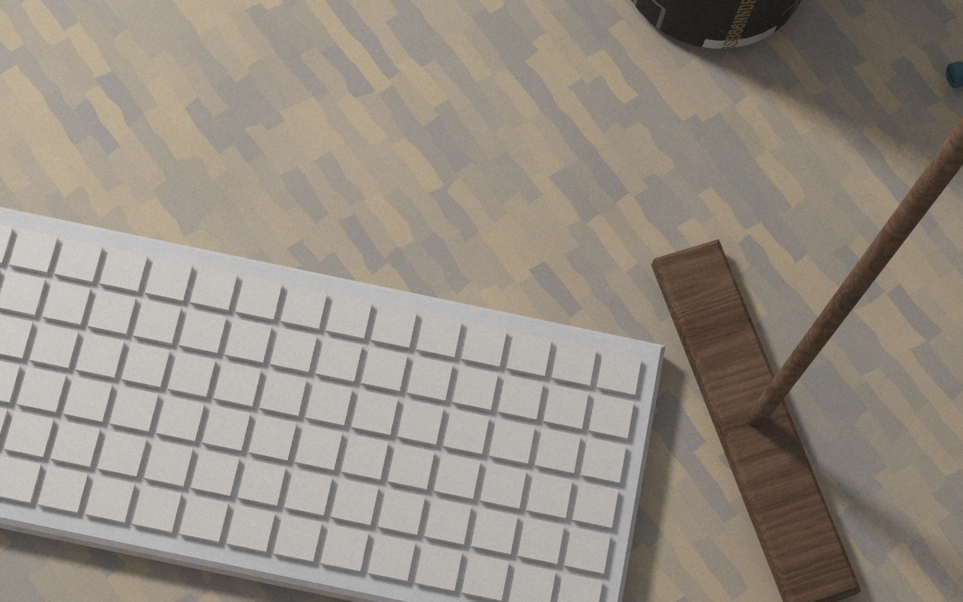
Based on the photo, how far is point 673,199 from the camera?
0.851 metres

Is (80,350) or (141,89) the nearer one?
(80,350)

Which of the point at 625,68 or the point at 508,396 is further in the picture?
the point at 625,68

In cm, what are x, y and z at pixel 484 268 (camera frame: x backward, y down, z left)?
(-83.4, -1.4, -0.1)

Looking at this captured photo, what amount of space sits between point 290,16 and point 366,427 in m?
0.197

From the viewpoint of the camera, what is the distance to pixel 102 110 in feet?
2.773

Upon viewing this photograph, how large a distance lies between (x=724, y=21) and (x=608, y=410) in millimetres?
181

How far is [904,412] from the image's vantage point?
82.6cm

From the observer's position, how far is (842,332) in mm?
836

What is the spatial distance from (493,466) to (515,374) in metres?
0.041

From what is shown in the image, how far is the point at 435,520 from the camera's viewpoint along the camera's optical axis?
2.553 feet

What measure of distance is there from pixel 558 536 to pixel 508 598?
0.105 feet

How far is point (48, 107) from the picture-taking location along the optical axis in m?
0.844

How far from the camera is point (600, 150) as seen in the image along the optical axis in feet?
2.809

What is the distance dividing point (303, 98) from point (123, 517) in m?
0.204

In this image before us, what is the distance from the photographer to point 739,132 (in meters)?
0.864

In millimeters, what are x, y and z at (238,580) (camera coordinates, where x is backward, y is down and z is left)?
(-781, 112, 97)

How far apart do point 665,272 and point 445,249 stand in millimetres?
95

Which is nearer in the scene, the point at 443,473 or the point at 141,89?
the point at 443,473

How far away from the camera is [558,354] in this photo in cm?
80.5

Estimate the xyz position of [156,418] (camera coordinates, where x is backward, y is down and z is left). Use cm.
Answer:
(-78.7, 4.8, 13.1)
